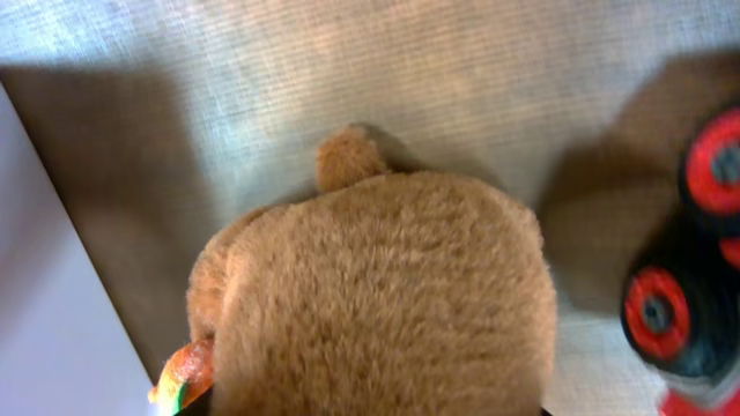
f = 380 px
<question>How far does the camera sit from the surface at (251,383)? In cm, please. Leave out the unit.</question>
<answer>6.4</answer>
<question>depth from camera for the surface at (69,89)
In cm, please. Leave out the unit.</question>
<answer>11.7</answer>
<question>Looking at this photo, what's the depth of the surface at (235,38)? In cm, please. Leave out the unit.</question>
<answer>10.6</answer>
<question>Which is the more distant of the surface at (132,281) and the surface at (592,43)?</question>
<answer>surface at (132,281)</answer>
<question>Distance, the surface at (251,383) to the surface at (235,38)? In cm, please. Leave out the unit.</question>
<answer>9.1</answer>
